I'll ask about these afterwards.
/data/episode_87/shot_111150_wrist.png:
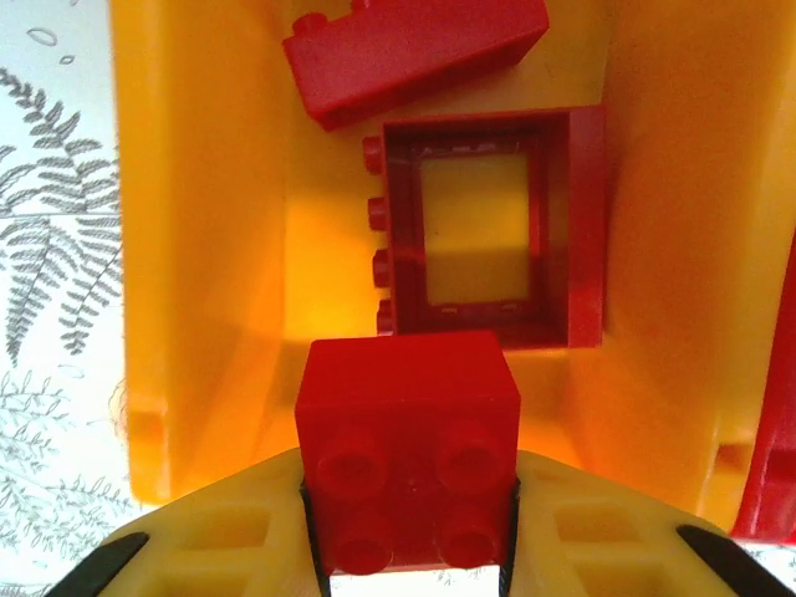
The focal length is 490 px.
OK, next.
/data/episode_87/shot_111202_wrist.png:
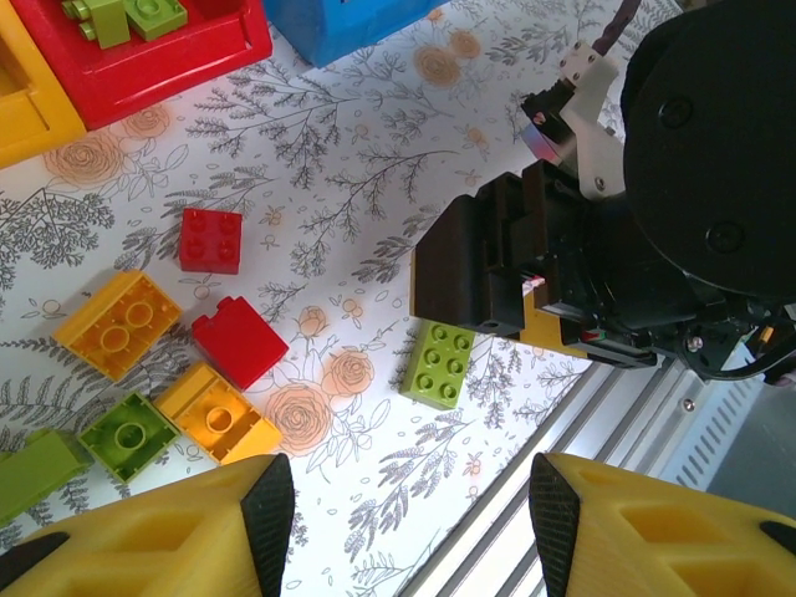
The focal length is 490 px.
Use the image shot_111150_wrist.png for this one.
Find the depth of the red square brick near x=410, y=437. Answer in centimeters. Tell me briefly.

Around 7.0cm.

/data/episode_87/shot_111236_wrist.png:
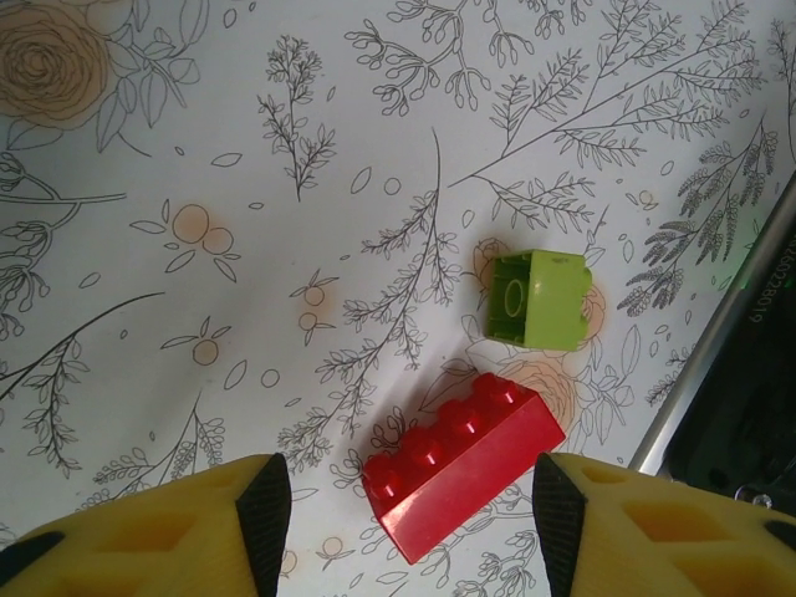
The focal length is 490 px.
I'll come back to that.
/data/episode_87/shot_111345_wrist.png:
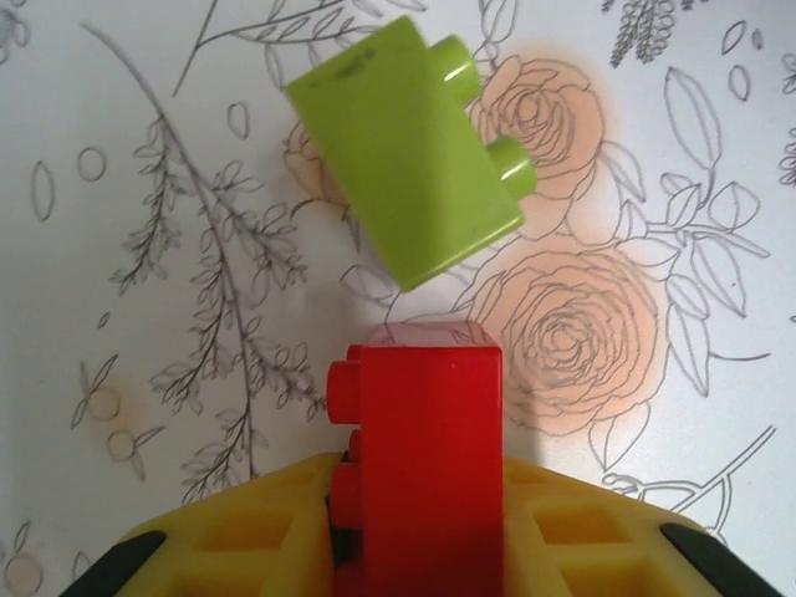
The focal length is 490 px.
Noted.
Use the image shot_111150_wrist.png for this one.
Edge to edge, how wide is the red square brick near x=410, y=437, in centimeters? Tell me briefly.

roughly 3.2cm

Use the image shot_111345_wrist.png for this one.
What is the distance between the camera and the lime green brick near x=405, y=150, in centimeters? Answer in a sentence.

That's 6.3cm.

